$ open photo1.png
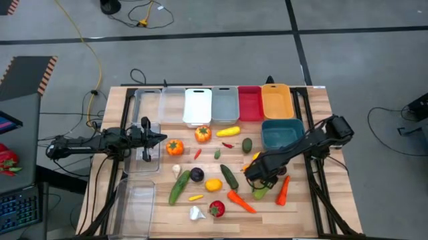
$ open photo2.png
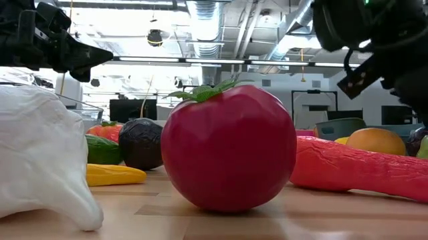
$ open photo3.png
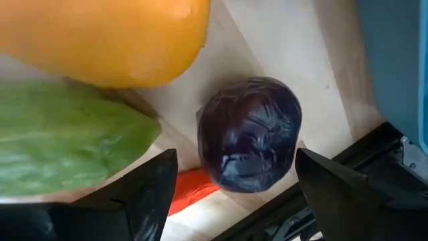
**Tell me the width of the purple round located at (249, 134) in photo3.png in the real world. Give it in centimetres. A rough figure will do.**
Roughly 5cm

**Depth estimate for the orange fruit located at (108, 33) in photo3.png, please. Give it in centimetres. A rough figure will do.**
Roughly 6cm

